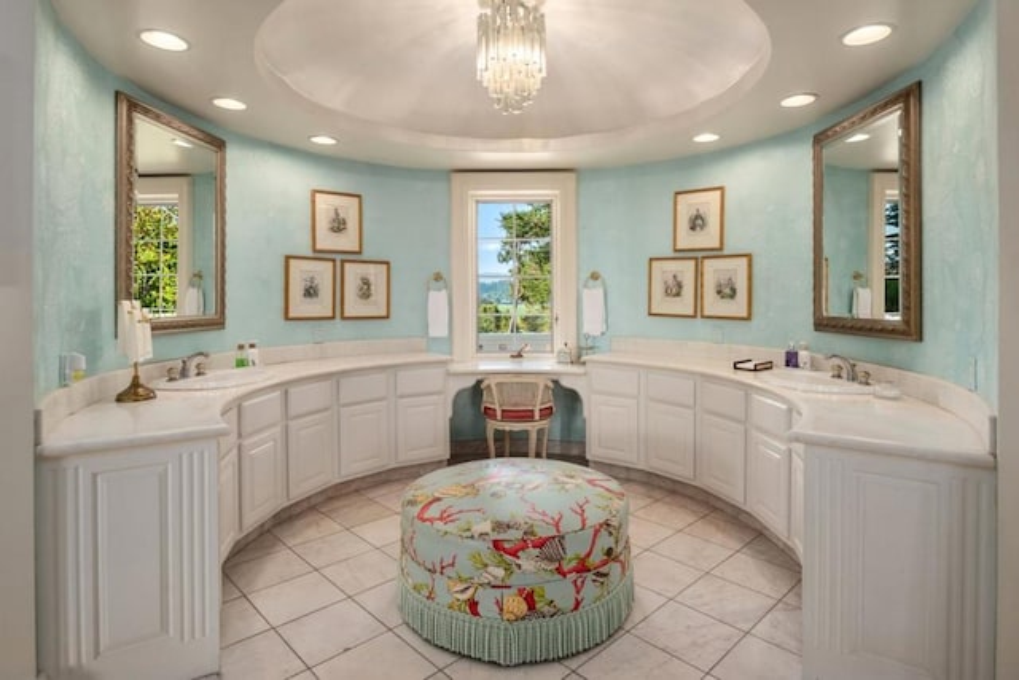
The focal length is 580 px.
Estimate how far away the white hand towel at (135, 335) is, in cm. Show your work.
Edges: (131, 299), (137, 362)
True size ≈ 27.6 cm
Size in pixels = √((137 - 131)² + (362 - 299)²) = 63 px
Distance from the camera = focal length × true size / size in pixels = 580 × 27.6 / 63 = 254.1 cm
